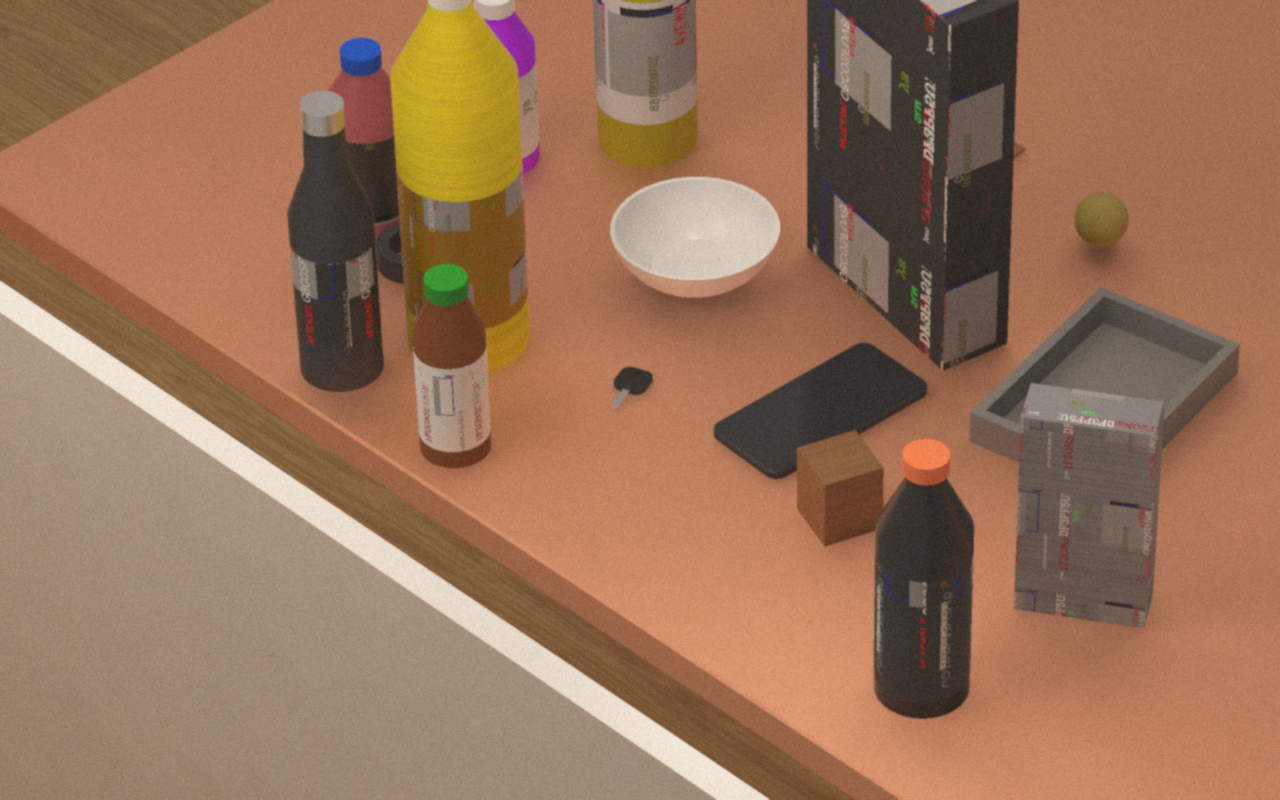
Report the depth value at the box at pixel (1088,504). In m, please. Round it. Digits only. 3.2
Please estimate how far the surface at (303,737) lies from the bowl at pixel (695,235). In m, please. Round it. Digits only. 0.7
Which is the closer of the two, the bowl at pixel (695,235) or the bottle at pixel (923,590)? bottle
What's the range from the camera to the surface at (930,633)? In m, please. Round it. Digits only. 3.1
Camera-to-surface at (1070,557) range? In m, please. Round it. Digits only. 3.2
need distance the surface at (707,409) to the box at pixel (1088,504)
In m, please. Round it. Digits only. 0.4
